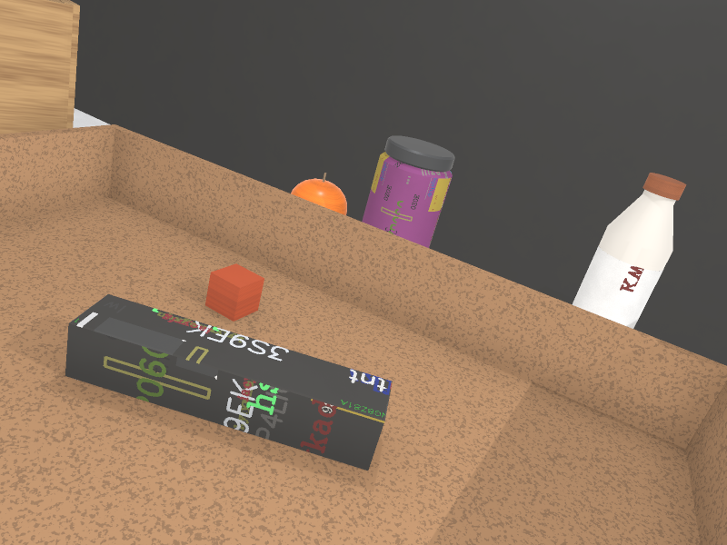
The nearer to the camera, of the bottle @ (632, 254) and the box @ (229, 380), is the box.
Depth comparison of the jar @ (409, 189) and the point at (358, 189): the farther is the point at (358, 189).
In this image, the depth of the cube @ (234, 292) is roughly 453 mm.
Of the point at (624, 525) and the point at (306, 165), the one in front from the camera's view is the point at (624, 525).
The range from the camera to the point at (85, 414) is 333 mm.
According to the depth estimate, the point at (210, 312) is 465 mm from the camera.
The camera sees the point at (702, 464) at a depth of 416 mm.
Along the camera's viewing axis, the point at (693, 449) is 443 mm out.
